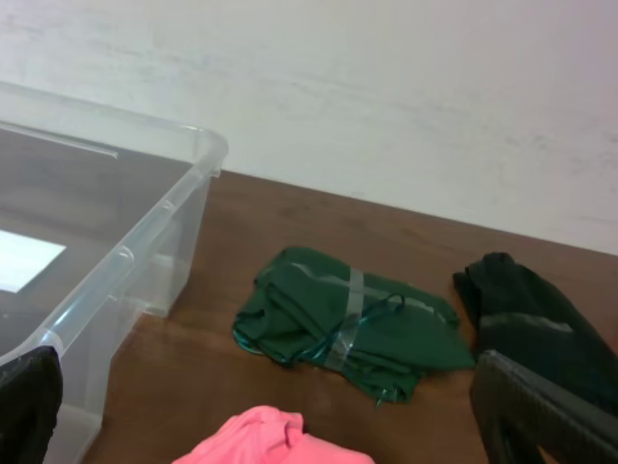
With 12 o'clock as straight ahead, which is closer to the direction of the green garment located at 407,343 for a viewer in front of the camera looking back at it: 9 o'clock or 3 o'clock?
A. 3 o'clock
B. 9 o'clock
B

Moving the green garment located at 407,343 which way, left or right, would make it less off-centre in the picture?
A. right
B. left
B

